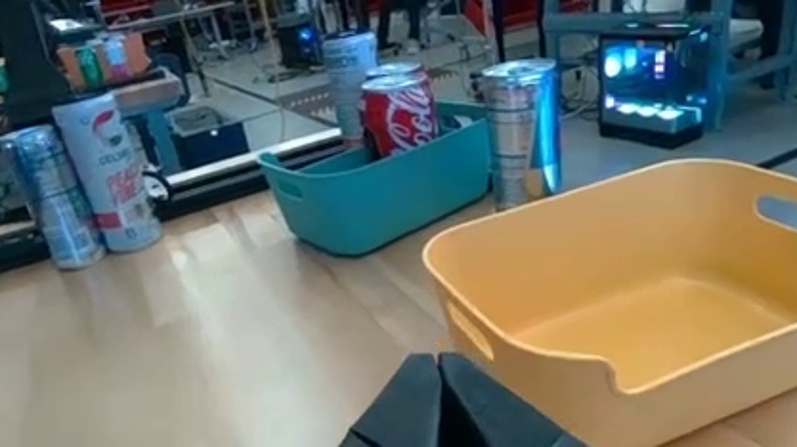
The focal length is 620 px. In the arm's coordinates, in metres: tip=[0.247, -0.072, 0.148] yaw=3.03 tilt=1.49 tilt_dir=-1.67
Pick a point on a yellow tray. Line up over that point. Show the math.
Yellow tray: at (689, 287)
Spot straight below the gripper: below the image
Gap right in the image ~ 0.164 m
Gap up in the image ~ 0.268 m
Image right, in the arm's axes = (cos(yaw), sin(yaw)) = (cos(3.03), sin(3.03)) = (-0.994, 0.111)
Image up, in the arm's axes = (-sin(yaw), cos(yaw)) = (-0.111, -0.994)
Move = gap right * image right + gap up * image up = 0.164 * (-0.994, 0.111) + 0.268 * (-0.111, -0.994) = (-0.193, -0.248) m
Goal = tip + move = (0.247, -0.072) + (-0.193, -0.248) = (0.054, -0.320) m
Length of the move = sqrt((-0.193)**2 + (-0.248)**2) = 0.314 m
Lined up before moving (within 0.02 m)? 0.314 >= 0.02, so no
